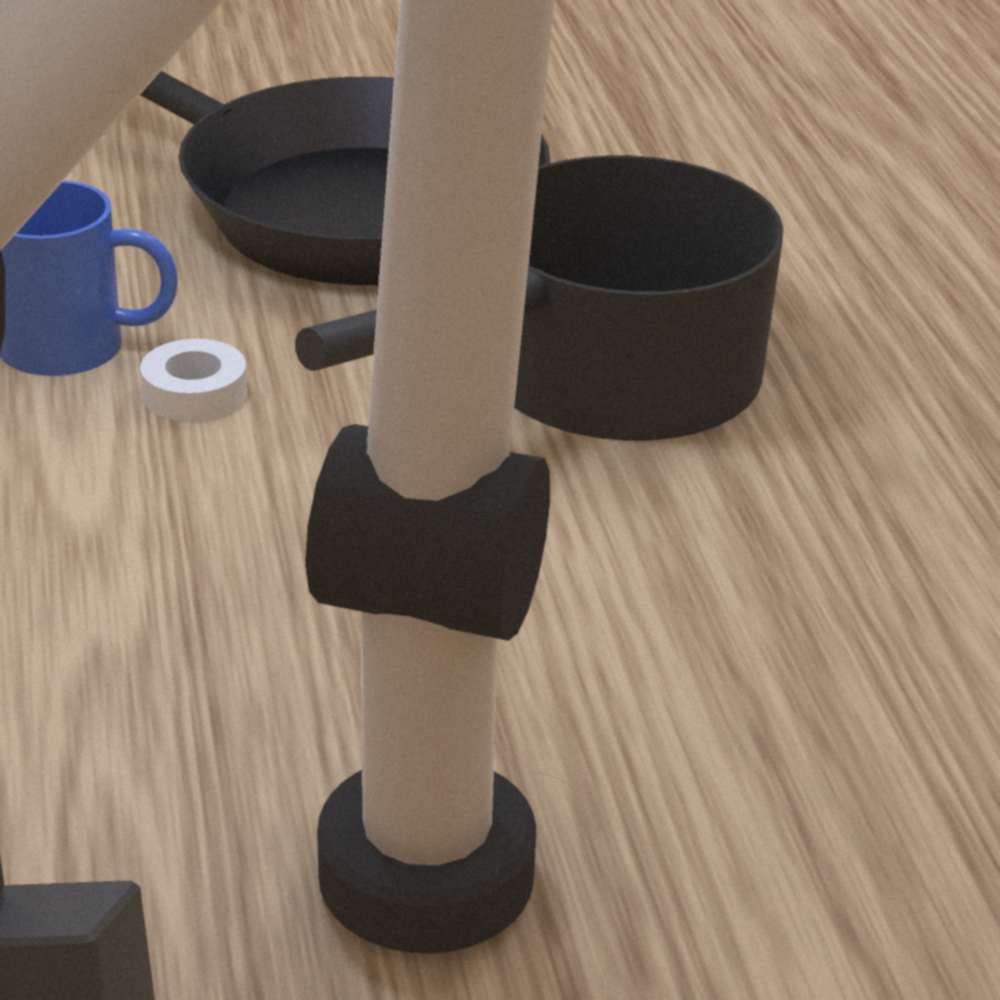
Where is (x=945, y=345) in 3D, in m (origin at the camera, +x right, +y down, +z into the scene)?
(0.269, -0.093, 1.325)

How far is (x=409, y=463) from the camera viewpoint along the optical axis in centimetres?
79.8

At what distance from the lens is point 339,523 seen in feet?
2.646

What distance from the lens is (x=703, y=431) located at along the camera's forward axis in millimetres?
1239

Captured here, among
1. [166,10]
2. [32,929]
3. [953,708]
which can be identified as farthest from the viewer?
[953,708]

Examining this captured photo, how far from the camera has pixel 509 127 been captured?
75.6 cm

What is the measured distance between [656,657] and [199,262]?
471 millimetres

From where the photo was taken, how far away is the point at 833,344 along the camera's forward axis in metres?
1.323

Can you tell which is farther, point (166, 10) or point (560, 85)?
point (560, 85)

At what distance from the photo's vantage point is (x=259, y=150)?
4.882 feet

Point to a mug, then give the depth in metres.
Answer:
(73, 285), 1.239 metres

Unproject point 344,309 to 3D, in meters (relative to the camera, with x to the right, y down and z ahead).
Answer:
(-0.095, -0.116, 1.341)

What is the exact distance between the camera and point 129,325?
1.282 m

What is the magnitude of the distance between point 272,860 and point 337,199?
61.8cm

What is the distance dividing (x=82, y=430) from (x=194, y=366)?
0.081m

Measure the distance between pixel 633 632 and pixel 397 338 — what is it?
0.339 metres

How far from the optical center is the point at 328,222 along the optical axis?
142.6 cm

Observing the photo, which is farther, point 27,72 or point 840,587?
point 840,587
